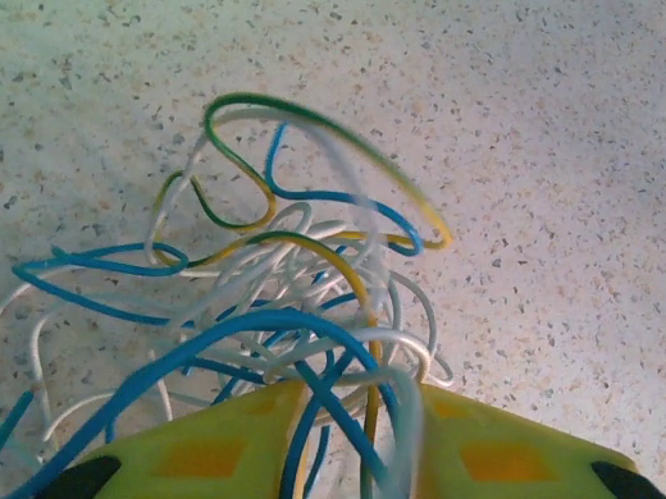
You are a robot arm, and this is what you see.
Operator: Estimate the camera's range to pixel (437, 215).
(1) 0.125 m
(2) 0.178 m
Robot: 2
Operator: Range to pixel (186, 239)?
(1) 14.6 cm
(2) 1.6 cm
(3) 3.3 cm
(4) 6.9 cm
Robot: 1
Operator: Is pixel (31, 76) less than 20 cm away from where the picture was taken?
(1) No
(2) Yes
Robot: 2
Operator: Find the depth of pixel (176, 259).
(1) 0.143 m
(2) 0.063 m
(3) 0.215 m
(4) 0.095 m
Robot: 1
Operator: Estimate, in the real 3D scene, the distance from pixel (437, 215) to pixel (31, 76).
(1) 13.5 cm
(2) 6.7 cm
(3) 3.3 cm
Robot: 1
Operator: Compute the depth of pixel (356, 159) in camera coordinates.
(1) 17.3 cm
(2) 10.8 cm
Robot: 1
